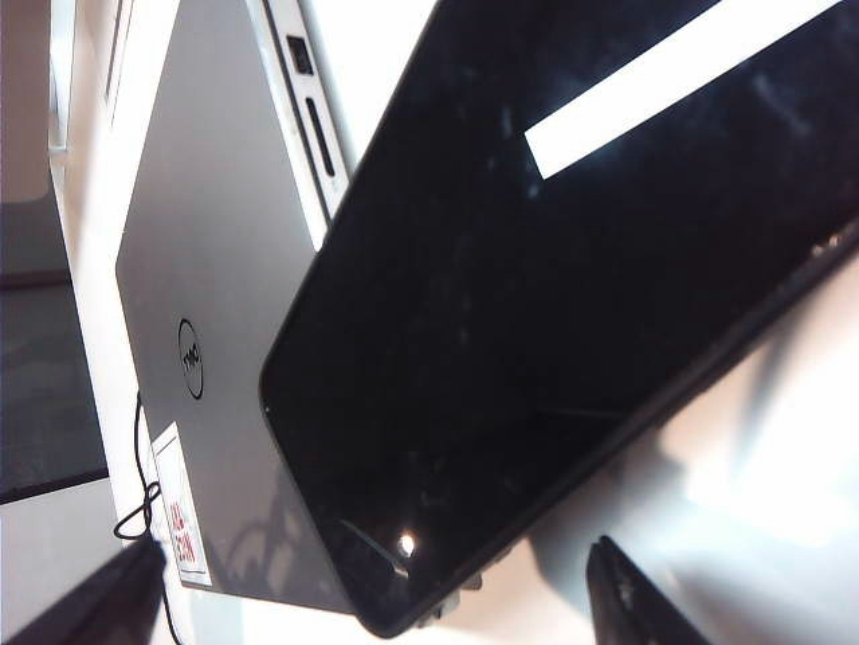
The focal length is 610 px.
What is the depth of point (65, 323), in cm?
314.4
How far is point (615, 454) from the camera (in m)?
0.096
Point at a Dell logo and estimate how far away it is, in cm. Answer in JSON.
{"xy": [189, 346], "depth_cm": 29.5}
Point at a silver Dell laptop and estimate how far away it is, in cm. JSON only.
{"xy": [239, 187], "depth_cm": 20.9}
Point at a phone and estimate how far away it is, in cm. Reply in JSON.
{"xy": [505, 309], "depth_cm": 10.9}
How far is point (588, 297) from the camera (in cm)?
9.6
